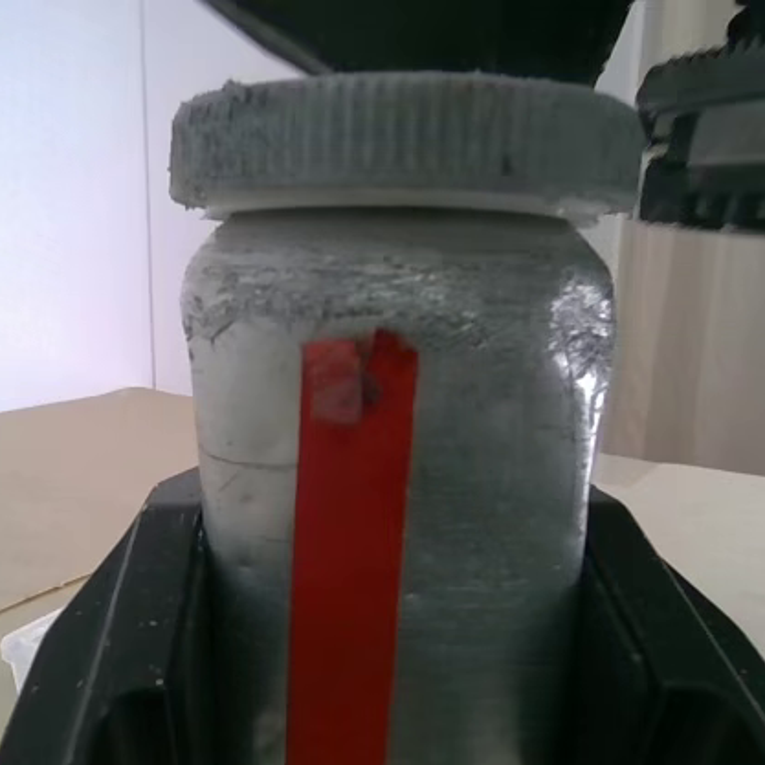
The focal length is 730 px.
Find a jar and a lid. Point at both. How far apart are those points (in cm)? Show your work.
Jar: pixel (397, 531), depth ~ 6.2 cm
Lid: pixel (400, 142), depth ~ 5.7 cm
Difference across the image ~ 3.2 cm
Depth difference = 6.2 - 5.7 = 0.5 cm
Distance = sqrt(difference across the image**2 + depth difference**2) = sqrt(3.2**2 + 0.5**2) = 3.2 cm
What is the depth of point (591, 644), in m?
0.068
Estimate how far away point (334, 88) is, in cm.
5.7
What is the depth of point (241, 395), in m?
0.065
